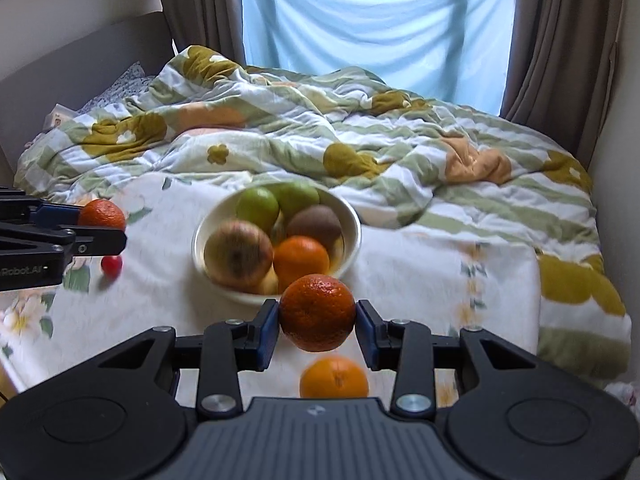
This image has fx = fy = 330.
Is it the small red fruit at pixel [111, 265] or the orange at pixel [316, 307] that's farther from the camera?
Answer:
the small red fruit
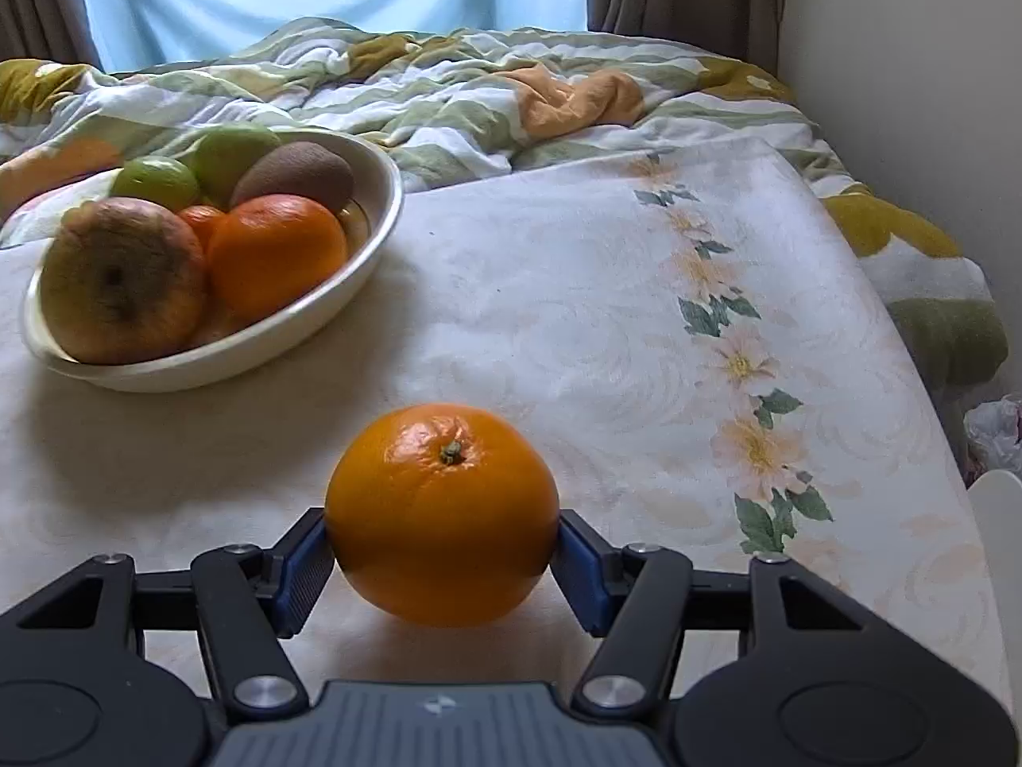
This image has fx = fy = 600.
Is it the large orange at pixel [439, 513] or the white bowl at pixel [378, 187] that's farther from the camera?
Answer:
the white bowl
